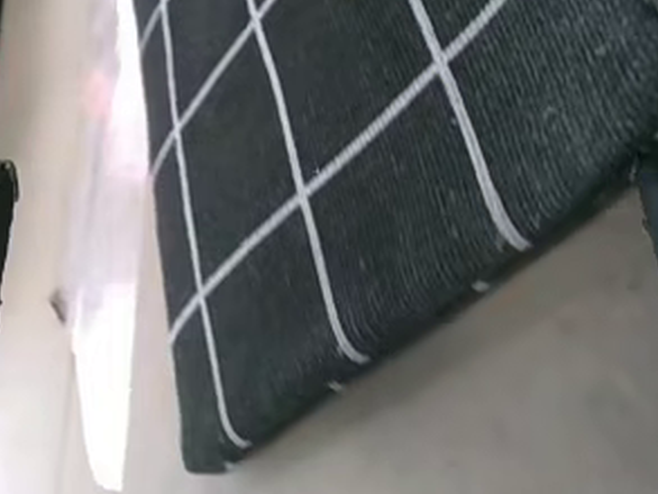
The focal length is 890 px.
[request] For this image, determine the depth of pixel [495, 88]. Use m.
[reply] approximately 0.109 m
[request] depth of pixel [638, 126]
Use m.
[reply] approximately 0.094 m
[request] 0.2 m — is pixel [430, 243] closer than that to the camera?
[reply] yes
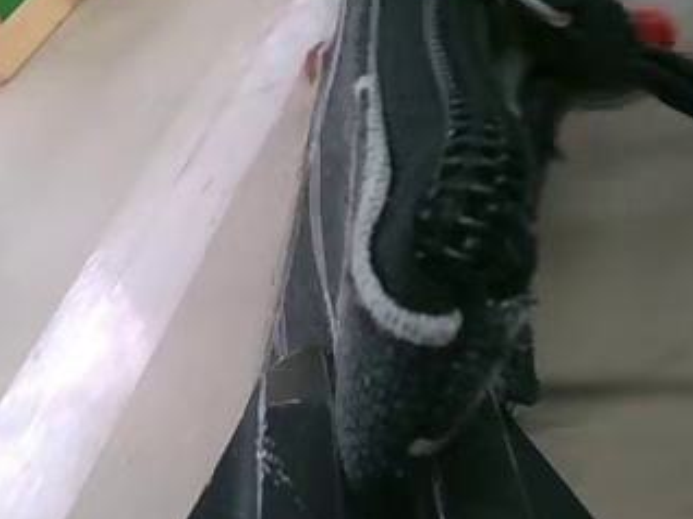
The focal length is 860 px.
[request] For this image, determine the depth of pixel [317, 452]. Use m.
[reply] approximately 0.069 m
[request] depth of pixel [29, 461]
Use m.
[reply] approximately 0.219 m
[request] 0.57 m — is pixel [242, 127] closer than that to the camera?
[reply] yes
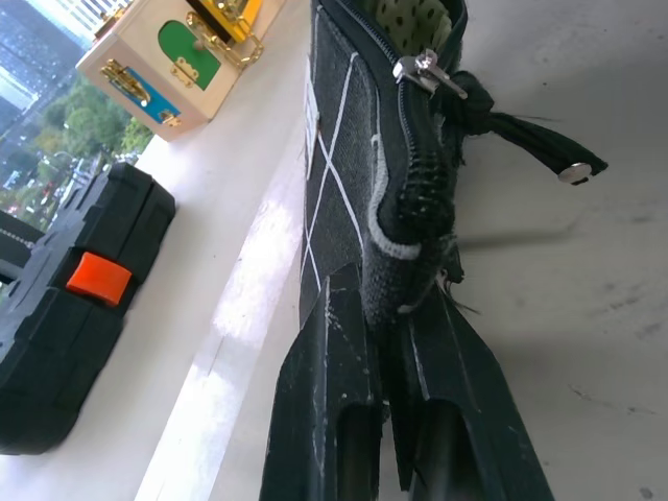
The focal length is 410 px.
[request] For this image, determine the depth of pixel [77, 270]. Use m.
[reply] approximately 0.268 m
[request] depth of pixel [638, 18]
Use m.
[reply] approximately 0.167 m
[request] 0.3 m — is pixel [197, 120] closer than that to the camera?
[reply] no
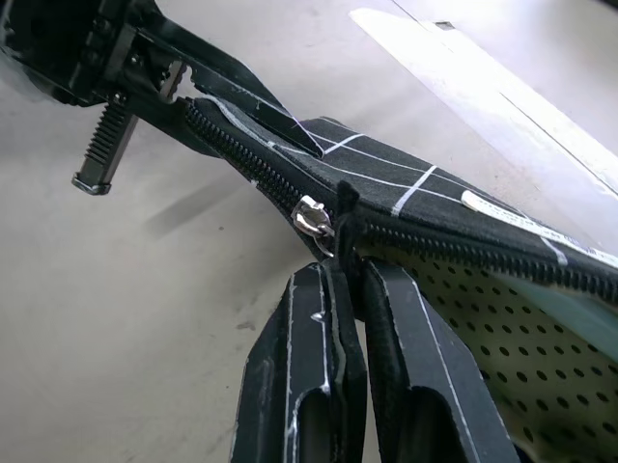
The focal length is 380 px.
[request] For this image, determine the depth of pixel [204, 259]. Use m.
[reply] approximately 0.183 m
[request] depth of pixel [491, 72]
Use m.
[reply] approximately 0.232 m
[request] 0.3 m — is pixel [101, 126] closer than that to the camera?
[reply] yes
